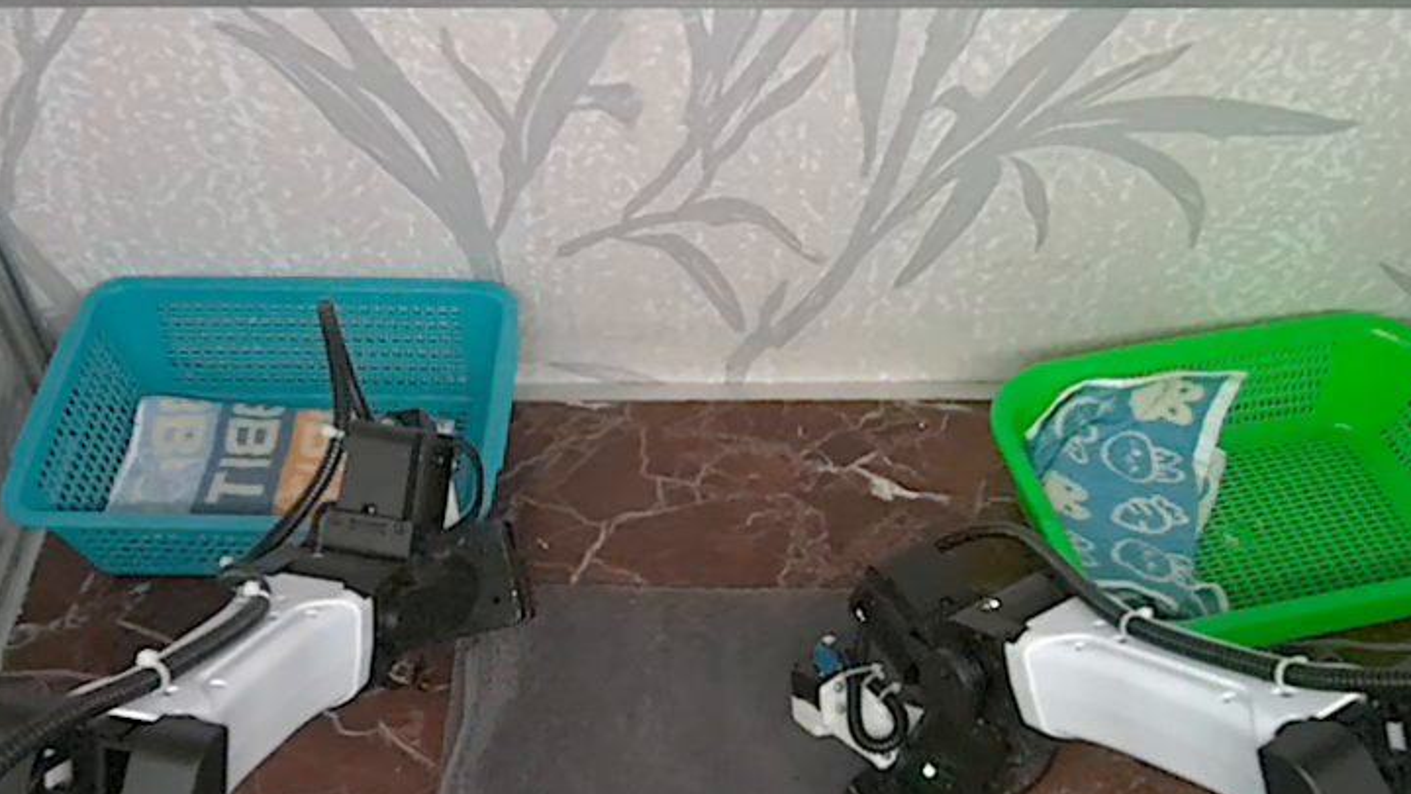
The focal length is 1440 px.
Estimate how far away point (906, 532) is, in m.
1.15
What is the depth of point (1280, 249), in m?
1.18
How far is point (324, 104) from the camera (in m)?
1.06
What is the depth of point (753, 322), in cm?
123.6
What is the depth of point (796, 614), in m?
1.08
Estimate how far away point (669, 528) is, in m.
1.16
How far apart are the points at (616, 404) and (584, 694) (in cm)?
30.6
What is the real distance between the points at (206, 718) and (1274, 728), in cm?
41.6
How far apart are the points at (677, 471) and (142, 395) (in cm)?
45.2
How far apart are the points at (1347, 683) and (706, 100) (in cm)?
67.0
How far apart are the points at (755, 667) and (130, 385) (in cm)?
57.6
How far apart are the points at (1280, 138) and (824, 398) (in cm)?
40.8
